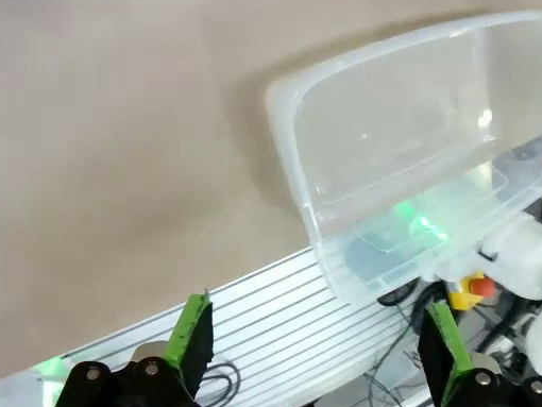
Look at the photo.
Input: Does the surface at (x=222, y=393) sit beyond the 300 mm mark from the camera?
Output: yep
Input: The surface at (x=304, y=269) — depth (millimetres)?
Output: 604
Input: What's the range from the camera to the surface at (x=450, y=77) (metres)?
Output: 0.383
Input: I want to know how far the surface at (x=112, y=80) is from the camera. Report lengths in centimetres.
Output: 28.1
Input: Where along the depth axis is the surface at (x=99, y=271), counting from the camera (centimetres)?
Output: 33.8
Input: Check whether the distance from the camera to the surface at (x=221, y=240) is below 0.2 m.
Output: nope
